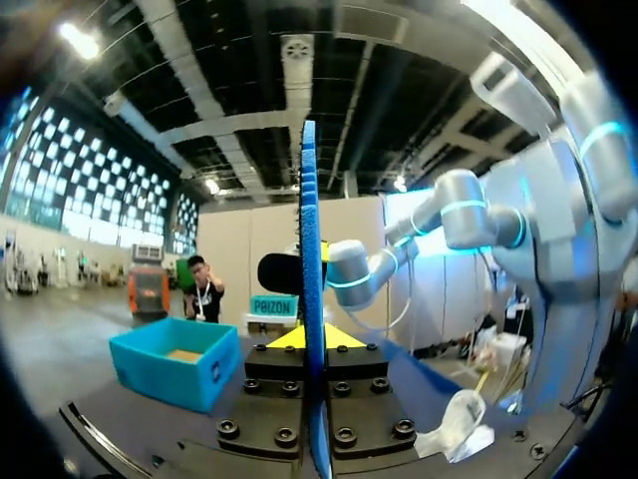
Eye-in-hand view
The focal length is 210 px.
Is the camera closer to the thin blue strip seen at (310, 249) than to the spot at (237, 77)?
Yes
